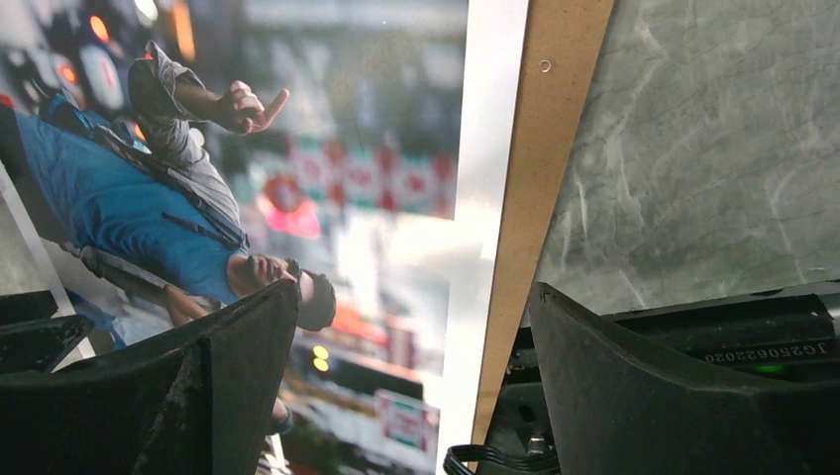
What's the depth to the brown backing board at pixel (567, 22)? [m]
0.122

Does the brown backing board appear on the left or right relative to the tool tip?
right

